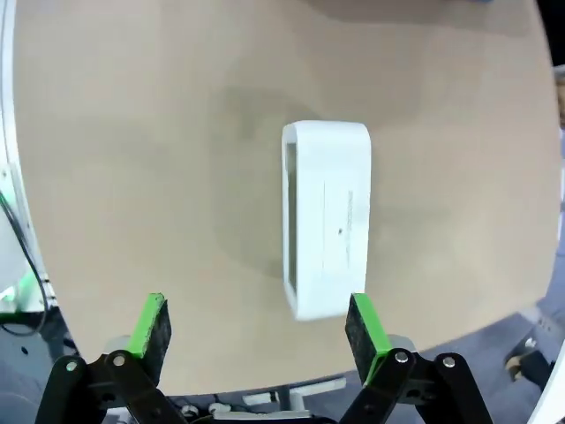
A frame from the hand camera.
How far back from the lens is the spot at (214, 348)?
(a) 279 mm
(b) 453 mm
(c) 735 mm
(a) 279 mm
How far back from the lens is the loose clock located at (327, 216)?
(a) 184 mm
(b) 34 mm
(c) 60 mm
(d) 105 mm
(a) 184 mm
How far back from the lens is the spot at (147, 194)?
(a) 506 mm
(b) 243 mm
(b) 243 mm
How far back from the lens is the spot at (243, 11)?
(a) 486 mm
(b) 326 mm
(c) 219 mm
(c) 219 mm
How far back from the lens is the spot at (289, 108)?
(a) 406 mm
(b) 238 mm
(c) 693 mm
(b) 238 mm
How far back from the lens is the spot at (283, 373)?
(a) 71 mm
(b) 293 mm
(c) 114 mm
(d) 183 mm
(b) 293 mm
